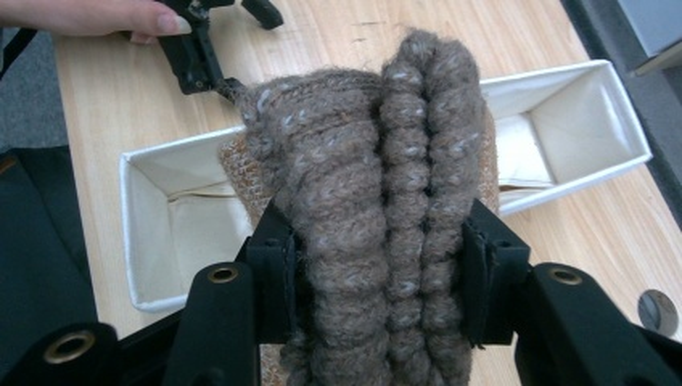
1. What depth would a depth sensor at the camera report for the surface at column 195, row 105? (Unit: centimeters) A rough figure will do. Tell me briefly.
Its depth is about 33cm.
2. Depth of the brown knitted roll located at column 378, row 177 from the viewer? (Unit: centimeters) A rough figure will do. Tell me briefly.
The depth is 8cm.
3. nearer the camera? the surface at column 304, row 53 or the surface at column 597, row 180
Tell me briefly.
It looks like the surface at column 597, row 180 is nearer.
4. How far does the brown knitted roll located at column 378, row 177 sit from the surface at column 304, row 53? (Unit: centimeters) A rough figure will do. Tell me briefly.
Approximately 33cm.
